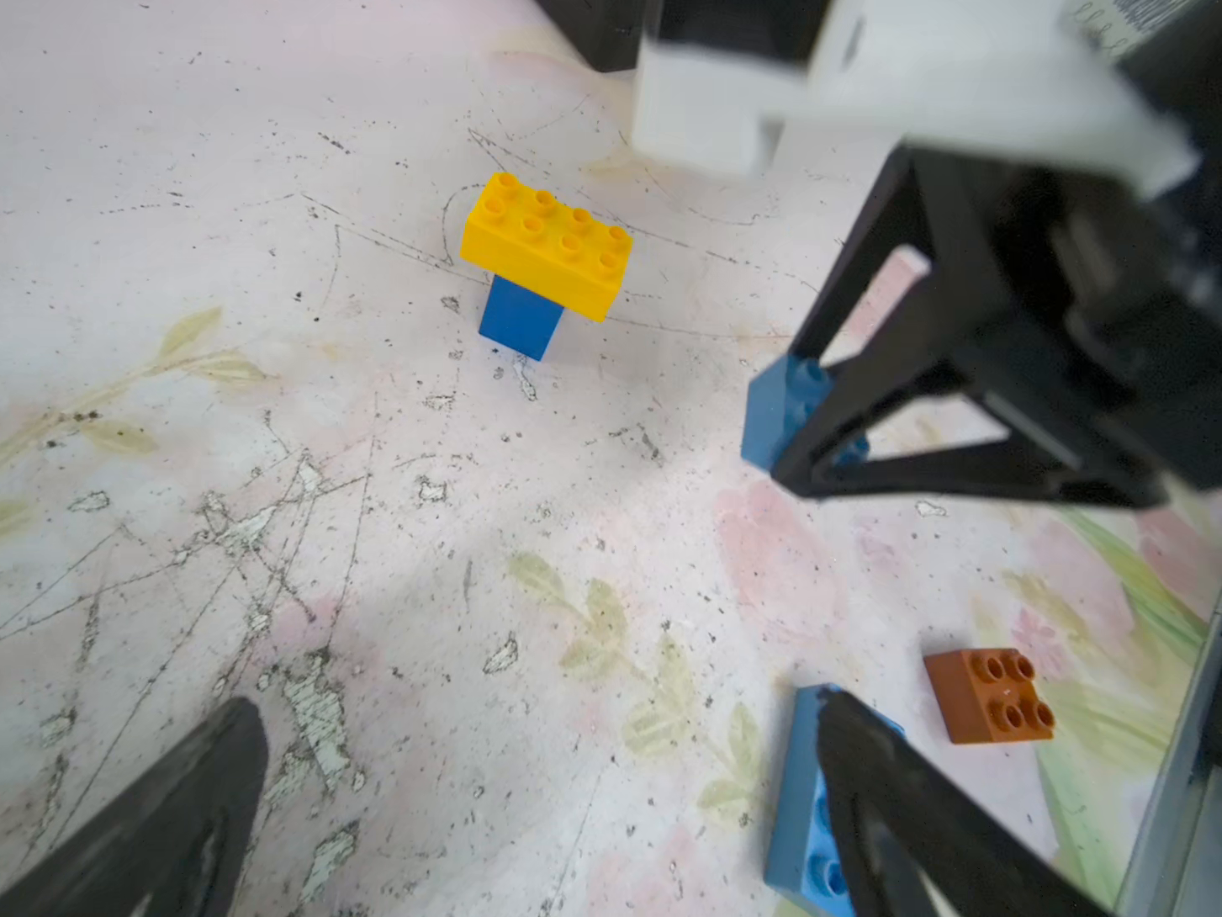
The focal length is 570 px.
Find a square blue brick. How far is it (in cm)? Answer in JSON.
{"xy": [520, 314], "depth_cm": 24.7}
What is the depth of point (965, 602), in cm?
26.8
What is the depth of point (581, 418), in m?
0.256
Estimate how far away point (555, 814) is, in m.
0.181
